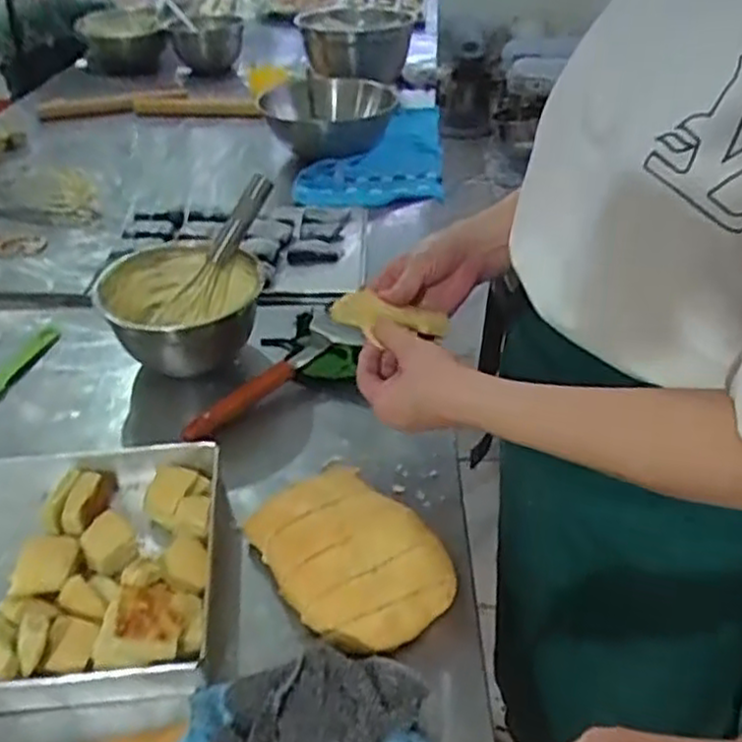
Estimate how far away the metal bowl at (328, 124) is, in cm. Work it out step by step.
Endpoints: (261, 112), (397, 94)
Physical span ≈ 24.1 cm
Apparent span = sqrt((397 - 261)^2 + (112 - 94)^2) = 137 px
Focal length ≈ 740 px
Depth = focal length * physical span / apparent span = 740 * 24.1 / 137 = 130.2 cm
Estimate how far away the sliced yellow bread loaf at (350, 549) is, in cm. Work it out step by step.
Endpoints: (284, 488), (418, 636)
Physical span ≈ 15.9 cm
Apparent span = sqrt((418 - 284)^2 + (636 - 488)^2) = 200 px
Depth = focal length * physical span / apparent span = 740 * 15.9 / 200 = 58.8 cm
